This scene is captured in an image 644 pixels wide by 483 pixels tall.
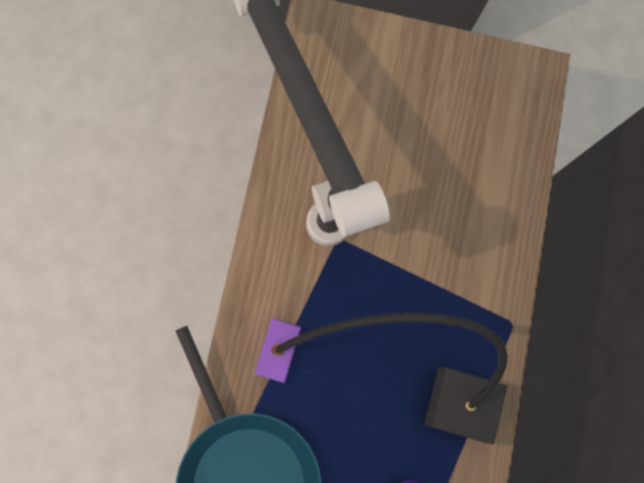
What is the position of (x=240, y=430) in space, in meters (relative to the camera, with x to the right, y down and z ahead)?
(-0.139, 0.324, 1.334)

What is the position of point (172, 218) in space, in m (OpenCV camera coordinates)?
(-0.421, -0.064, 2.187)

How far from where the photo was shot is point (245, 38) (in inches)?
90.91

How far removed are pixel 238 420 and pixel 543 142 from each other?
30.21 inches

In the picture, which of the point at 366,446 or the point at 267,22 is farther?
the point at 366,446

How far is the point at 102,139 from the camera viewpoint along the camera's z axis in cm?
221.7

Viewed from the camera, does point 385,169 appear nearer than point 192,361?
No

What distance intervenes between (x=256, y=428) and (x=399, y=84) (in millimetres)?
692

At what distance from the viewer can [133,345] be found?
211.1cm

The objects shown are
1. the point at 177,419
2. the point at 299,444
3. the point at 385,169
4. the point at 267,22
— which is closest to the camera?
the point at 267,22

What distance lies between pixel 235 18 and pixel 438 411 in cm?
146.4

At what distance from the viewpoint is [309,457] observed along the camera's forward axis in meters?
1.303

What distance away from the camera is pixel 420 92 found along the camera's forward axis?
1485 millimetres

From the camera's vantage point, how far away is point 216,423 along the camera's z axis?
129.3 centimetres

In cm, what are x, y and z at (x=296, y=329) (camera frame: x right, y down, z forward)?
(-4.4, 15.3, 134.7)

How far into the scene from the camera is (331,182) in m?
1.105

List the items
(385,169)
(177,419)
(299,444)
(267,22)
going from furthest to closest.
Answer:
(177,419) → (385,169) → (299,444) → (267,22)

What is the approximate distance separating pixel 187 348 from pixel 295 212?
31.7 centimetres

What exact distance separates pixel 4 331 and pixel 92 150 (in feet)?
1.814

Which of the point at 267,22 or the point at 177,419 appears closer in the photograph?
the point at 267,22

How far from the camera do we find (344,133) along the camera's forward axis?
145.8 cm

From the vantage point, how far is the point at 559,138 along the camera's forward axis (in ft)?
7.618

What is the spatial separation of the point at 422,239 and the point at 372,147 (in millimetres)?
197
